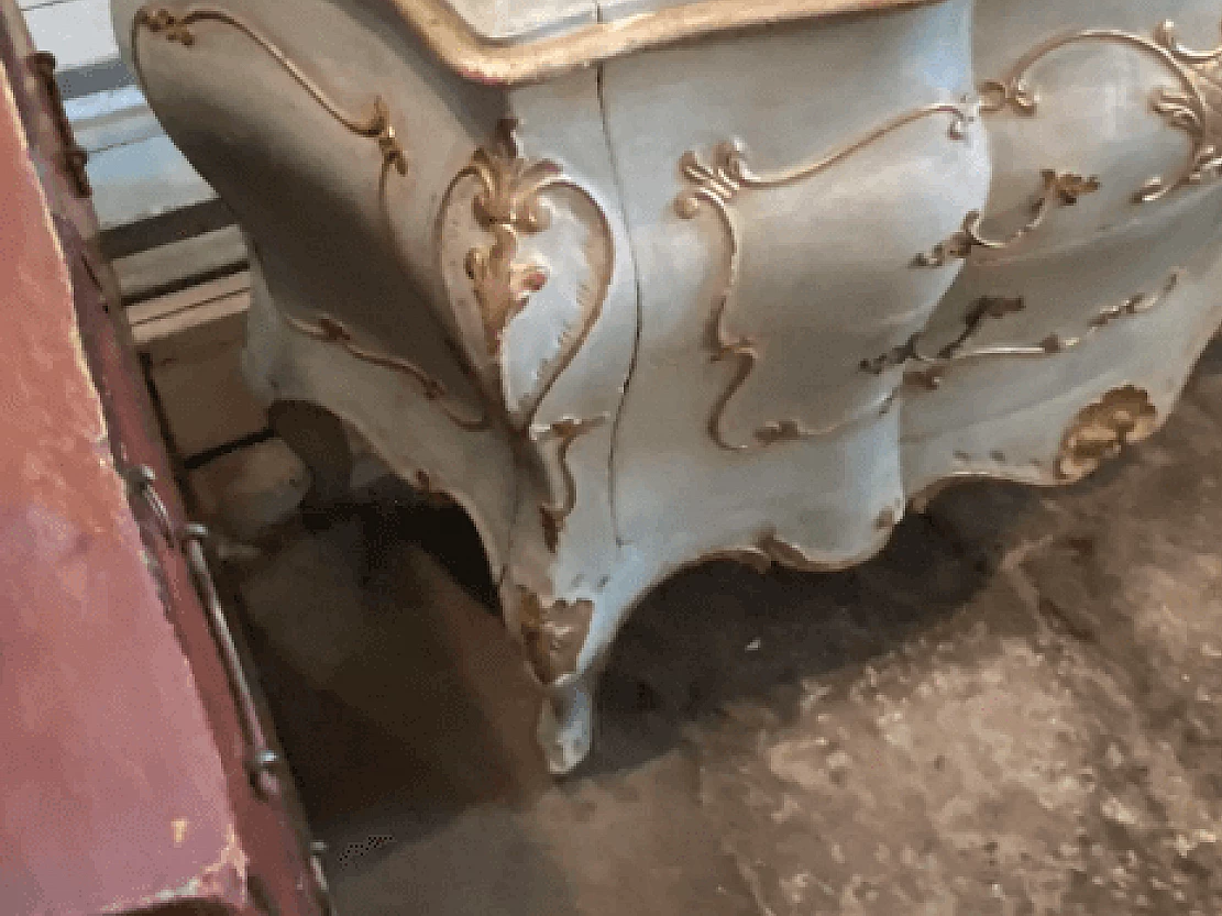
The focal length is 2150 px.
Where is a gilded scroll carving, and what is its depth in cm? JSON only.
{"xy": [719, 198], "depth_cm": 184.1}
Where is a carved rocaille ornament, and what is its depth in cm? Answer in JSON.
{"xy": [518, 267], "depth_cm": 175.5}
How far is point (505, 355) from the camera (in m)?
1.788
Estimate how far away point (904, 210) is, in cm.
189.6
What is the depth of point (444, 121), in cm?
178.9
